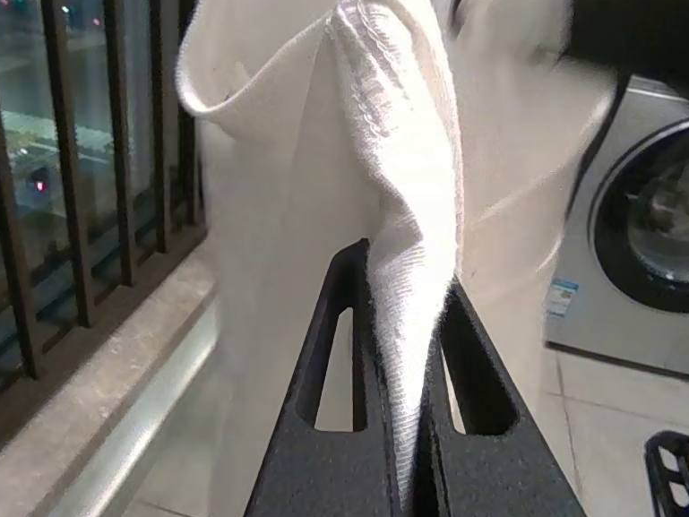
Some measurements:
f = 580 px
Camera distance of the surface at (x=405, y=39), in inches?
4.8 inches.
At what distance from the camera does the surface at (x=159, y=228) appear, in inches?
43.3 inches.
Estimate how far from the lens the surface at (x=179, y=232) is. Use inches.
47.1 inches.
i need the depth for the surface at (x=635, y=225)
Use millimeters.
1406 millimeters.
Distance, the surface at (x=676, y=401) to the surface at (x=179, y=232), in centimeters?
127.0 centimeters.
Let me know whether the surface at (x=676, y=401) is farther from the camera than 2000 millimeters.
Nope.
